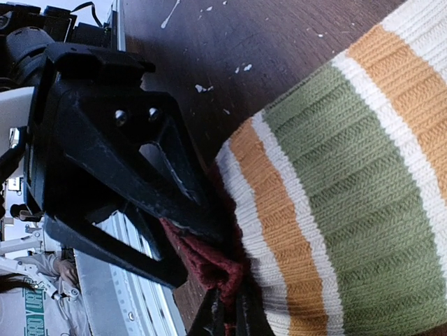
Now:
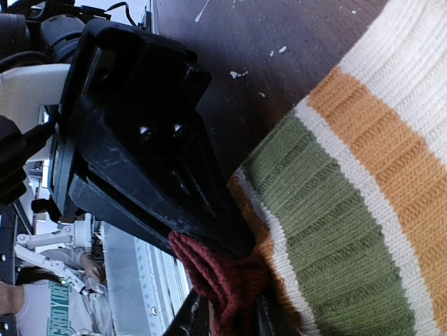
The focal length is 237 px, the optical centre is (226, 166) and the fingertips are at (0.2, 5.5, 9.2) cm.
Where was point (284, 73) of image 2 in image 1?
[248, 92]
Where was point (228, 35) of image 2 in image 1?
[194, 46]
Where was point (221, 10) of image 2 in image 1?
[188, 19]
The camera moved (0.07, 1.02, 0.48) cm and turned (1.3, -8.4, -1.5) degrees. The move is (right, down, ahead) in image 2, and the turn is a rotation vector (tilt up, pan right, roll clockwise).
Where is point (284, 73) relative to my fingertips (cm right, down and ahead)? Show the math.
Match in image 1: (248, 92)
Lens distortion: too large to triangulate
Depth by eye ≈ 9.7 cm
Right of the camera ≈ 2.5 cm
Down from the camera ≈ -4.1 cm
From the fingertips = (right, down, depth) - fingertips = (2.5, -4.1, 9.7) - (0.2, 5.5, 9.2) = (2.3, -9.6, 0.5) cm
Would closing now pinch that exact spot? no
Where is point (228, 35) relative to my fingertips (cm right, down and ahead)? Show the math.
Match in image 1: (194, 46)
Lens distortion: too large to triangulate
Depth by eye ≈ 13.8 cm
Right of the camera ≈ 0.1 cm
Down from the camera ≈ -8.5 cm
From the fingertips = (right, down, depth) - fingertips = (0.1, -8.5, 13.8) - (0.2, 5.5, 9.2) = (-0.1, -14.0, 4.6) cm
Would closing now pinch that exact spot? no
